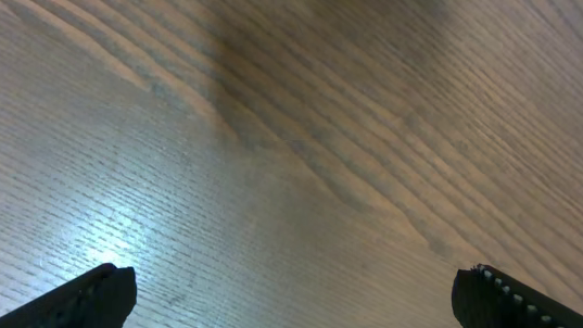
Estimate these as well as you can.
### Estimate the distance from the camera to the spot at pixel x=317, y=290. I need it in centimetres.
approx. 24.9 centimetres

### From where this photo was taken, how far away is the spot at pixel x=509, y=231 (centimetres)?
approx. 27.6 centimetres

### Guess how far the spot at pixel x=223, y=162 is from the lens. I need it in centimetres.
approx. 22.4 centimetres

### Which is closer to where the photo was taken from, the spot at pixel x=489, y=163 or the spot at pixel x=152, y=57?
the spot at pixel x=152, y=57

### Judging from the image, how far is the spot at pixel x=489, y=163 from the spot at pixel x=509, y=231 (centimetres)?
approx. 6.1 centimetres

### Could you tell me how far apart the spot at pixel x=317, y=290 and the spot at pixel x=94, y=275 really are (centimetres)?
approx. 19.1 centimetres

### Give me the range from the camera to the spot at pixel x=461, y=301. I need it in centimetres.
approx. 9.6 centimetres

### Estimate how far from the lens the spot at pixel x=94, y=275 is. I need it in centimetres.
approx. 8.1 centimetres

